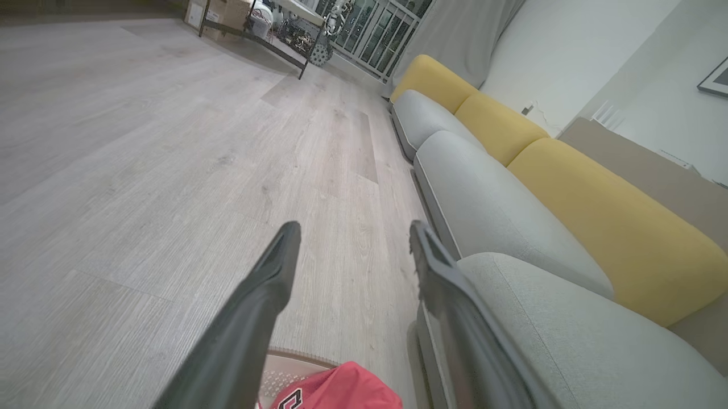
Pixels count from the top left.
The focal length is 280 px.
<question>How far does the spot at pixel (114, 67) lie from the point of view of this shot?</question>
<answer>Maybe 1041 mm.</answer>
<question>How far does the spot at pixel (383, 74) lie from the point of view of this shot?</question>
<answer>Maybe 3877 mm.</answer>
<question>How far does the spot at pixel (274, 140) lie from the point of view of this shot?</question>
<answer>Maybe 1249 mm.</answer>
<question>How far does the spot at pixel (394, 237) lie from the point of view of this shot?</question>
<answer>Maybe 1144 mm.</answer>
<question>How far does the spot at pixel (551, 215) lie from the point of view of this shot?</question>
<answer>Maybe 1272 mm.</answer>
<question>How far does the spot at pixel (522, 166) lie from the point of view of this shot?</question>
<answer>Maybe 1843 mm.</answer>
